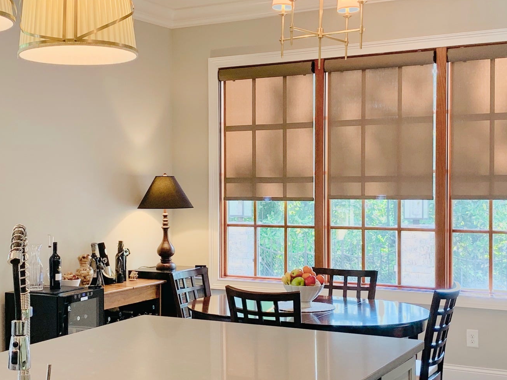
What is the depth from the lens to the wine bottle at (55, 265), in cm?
453.1
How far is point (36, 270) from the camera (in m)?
4.574
